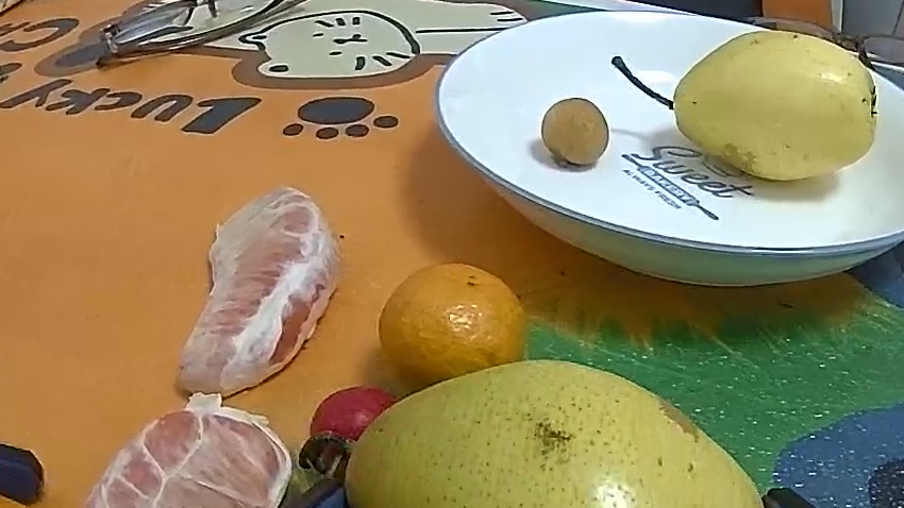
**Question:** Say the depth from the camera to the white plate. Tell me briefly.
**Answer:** Estimated at 300 mm.

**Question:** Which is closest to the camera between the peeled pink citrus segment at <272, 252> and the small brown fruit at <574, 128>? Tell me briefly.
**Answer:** The peeled pink citrus segment, it seems.

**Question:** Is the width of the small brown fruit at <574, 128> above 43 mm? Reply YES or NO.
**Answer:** NO

